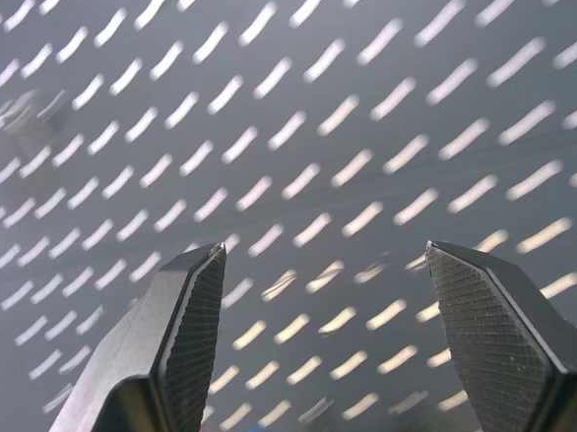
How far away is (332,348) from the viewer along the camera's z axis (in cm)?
16.8

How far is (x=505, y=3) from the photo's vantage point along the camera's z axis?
0.451 feet

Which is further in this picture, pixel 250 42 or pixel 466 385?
pixel 250 42

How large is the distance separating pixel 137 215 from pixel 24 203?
6.2 cm

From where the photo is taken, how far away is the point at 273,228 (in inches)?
6.58

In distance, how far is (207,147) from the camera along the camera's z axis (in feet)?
0.55

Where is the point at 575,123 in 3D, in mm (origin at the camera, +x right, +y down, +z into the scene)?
(104, -34, 138)

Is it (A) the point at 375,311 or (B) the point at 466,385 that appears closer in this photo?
(B) the point at 466,385

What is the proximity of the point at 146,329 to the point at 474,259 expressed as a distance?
0.07 metres

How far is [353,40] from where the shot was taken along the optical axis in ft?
0.49

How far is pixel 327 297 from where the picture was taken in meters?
0.17

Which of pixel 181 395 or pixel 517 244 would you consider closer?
pixel 181 395

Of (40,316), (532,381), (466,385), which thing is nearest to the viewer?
(532,381)

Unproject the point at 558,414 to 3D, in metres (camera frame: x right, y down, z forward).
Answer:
(0.042, 0.031, 0.058)

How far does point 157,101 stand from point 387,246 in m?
0.12

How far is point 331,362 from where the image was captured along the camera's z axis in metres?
0.17

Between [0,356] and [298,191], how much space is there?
186 mm

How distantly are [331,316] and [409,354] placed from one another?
36mm

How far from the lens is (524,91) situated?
0.14 metres

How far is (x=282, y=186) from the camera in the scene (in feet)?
0.54

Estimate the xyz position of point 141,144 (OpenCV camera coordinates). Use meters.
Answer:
(-0.065, -0.032, 0.173)

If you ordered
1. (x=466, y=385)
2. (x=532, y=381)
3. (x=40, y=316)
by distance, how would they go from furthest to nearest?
(x=40, y=316) > (x=466, y=385) > (x=532, y=381)
